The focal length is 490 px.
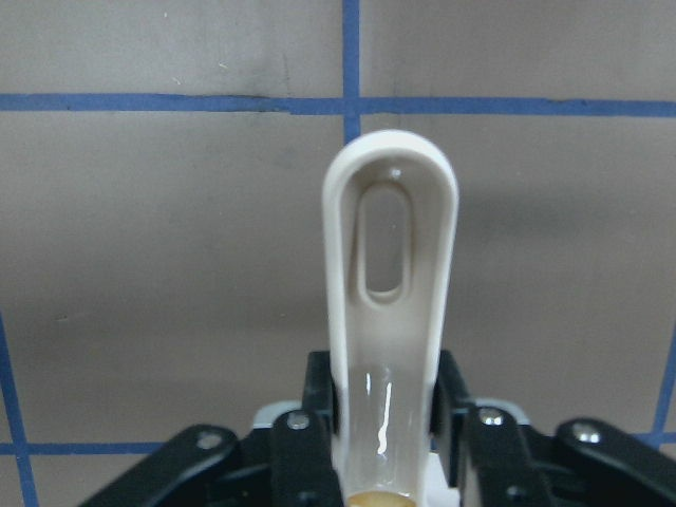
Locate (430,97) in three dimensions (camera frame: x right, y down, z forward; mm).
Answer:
(52, -95, 303)

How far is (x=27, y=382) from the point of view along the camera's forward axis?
1.120 ft

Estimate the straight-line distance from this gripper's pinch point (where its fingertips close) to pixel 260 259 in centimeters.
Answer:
18.3

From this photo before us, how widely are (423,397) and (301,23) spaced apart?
0.231 m

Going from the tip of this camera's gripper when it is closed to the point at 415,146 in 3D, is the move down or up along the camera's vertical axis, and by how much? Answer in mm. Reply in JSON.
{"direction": "up", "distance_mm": 64}

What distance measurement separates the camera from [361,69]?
0.975 ft

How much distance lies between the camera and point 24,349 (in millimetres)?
335

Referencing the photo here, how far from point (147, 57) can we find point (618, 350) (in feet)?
1.209

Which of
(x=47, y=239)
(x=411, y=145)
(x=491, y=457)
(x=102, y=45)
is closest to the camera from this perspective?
(x=491, y=457)

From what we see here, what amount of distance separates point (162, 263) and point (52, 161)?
9.0cm

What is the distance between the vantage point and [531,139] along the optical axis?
31.3 centimetres

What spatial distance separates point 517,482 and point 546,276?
11.07 inches

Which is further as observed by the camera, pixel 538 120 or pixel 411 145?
pixel 538 120

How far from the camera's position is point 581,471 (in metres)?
0.098

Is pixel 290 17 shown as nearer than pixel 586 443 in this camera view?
No

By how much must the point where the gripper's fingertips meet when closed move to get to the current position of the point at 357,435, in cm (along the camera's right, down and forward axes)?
(-0.8, 2.2, 0.5)

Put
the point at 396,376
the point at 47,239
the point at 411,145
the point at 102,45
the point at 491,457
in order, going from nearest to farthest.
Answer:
the point at 491,457, the point at 411,145, the point at 396,376, the point at 102,45, the point at 47,239

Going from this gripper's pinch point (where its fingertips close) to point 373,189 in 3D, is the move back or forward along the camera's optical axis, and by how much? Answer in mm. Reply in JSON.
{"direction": "back", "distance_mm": 26}

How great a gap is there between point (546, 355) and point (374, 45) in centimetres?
24.1

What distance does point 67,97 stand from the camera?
29.4cm

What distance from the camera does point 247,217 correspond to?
1.042 ft

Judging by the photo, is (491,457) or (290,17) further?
(290,17)

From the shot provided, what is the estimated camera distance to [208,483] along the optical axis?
96mm

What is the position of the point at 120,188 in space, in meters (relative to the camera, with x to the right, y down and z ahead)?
(-0.142, -0.040, 0.310)

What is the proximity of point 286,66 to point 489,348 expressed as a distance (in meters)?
0.231

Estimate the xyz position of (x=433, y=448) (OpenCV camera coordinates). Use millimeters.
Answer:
(39, 89, 223)

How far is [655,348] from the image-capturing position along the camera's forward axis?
1.162 feet
